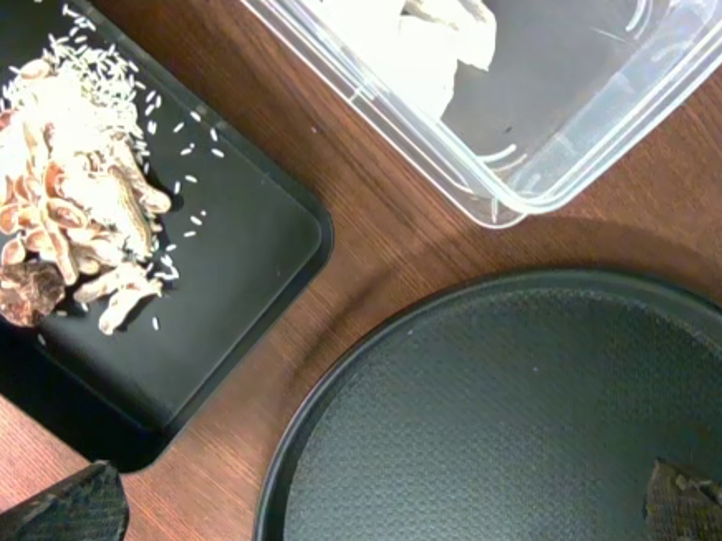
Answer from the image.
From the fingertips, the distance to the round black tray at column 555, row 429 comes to 10.4 inches.
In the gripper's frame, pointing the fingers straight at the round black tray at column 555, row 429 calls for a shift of 4.0 inches right and 5.8 inches down.
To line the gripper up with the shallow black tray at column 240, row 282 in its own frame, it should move 3.5 inches left and 2.2 inches down.
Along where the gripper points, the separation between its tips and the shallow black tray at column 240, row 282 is 8.5 inches.
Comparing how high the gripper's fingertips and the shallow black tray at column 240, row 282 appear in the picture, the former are lower.
